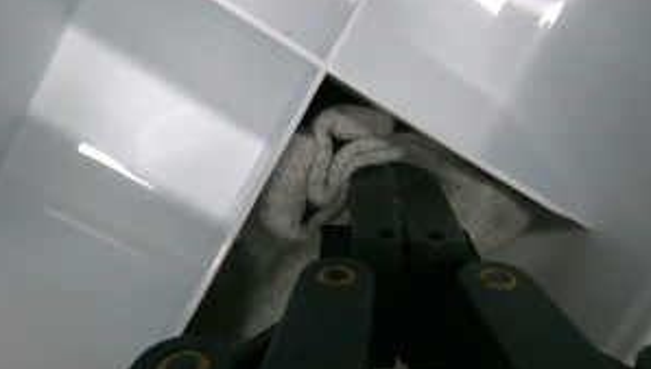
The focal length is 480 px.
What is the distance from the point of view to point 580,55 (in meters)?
0.120

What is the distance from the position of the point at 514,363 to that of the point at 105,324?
9.5 cm

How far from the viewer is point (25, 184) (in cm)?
13.4

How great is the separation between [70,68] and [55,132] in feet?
0.058

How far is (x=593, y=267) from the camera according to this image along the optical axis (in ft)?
0.278

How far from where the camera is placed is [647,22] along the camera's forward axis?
0.337ft

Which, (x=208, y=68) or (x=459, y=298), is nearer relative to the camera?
(x=459, y=298)

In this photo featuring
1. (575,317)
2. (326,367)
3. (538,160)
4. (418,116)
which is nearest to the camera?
(326,367)

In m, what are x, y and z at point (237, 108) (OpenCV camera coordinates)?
(-0.024, -0.021, 0.132)

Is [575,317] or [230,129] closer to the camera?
[575,317]

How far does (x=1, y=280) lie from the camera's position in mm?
109

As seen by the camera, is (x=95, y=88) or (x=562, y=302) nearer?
(x=562, y=302)

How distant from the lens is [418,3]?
5.06 inches

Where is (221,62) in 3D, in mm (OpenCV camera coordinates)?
(-28, -33, 129)

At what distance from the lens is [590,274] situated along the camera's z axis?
84 millimetres

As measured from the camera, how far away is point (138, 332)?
11.5 cm

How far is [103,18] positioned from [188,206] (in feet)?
0.177

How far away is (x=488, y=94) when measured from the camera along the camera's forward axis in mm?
135

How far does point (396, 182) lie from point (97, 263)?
0.085 meters

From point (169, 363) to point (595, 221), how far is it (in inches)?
3.12

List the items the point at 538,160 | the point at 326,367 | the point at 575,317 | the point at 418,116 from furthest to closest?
1. the point at 418,116
2. the point at 538,160
3. the point at 575,317
4. the point at 326,367

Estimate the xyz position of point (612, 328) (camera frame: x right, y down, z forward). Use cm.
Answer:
(4.7, 2.4, 7.5)

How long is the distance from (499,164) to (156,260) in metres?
0.102
